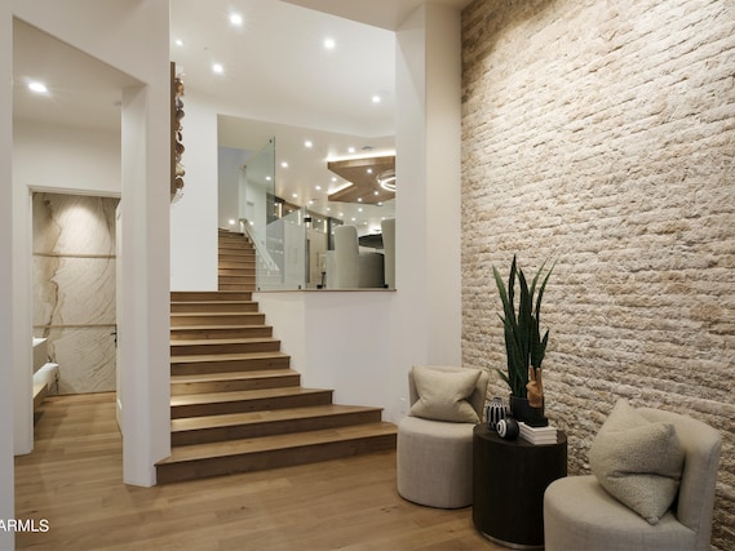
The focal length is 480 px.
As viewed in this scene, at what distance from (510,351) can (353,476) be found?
1627 mm

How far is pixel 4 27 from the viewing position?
237cm

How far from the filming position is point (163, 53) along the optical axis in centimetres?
365

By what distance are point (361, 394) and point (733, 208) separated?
3459mm

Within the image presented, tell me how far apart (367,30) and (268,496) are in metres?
5.12

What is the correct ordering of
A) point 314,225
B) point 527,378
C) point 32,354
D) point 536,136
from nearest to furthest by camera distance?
point 527,378, point 536,136, point 32,354, point 314,225

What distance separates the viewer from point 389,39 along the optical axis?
594 centimetres

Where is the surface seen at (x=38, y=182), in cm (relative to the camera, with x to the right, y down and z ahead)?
(-308, -87, 447)

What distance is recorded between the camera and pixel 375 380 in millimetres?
4793

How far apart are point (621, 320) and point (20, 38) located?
154 inches

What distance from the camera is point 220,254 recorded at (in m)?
8.90

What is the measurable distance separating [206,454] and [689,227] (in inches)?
141

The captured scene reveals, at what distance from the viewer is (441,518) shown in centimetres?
299

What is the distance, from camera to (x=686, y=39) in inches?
101

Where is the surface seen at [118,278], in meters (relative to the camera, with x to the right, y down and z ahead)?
(-2.61, 0.03, 4.99)

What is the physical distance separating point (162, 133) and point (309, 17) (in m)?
2.73

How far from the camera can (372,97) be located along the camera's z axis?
776 centimetres

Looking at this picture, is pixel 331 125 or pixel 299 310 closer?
pixel 299 310

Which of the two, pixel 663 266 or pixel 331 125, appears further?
pixel 331 125

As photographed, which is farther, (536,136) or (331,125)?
(331,125)

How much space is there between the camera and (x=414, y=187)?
441cm

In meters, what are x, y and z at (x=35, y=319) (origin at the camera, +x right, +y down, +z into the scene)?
(-4.21, 0.56, 6.06)

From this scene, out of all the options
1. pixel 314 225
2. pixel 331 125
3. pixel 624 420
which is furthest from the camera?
pixel 331 125
